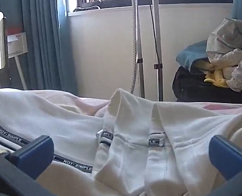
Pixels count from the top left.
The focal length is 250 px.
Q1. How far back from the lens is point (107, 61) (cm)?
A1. 175.2 centimeters

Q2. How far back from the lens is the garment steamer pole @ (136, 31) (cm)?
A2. 133.5 centimeters

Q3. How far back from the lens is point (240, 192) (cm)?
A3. 6.3 centimeters

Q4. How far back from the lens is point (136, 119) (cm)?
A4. 39.8 centimeters

